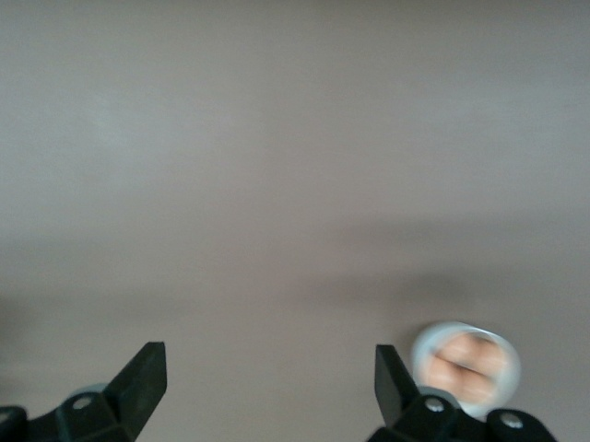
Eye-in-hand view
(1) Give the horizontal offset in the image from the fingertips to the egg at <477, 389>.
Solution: It's 0.236 m right.
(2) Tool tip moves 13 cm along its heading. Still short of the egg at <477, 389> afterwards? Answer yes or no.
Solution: Yes.
